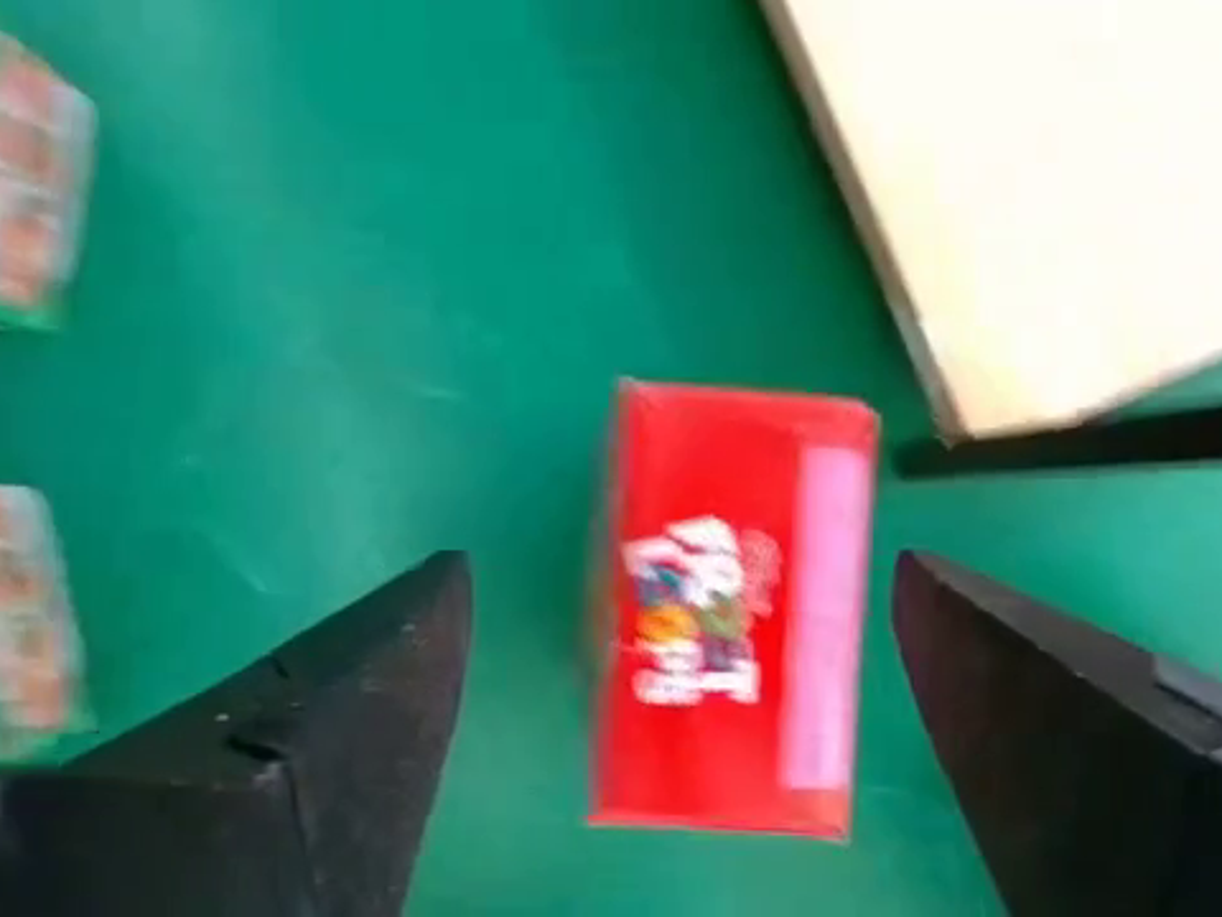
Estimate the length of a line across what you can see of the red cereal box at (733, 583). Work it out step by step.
Physical size: about 6.9 cm
Edges: (716, 830), (747, 393)
Size in the image = sqrt((747 - 716)^2 + (830 - 393)^2) = 438 px
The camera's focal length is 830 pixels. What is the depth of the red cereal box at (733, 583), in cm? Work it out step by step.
Depth = focal length * physical size / size in the image = 830 * 6.9 / 438 = 13.1 cm
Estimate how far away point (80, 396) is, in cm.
24.1
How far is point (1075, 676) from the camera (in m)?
0.072
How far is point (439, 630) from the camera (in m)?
0.090
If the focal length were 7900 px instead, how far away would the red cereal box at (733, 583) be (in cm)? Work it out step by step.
Depth = focal length * physical size / size in the image = 7900 * 6.9 / 438 = 124.5 cm
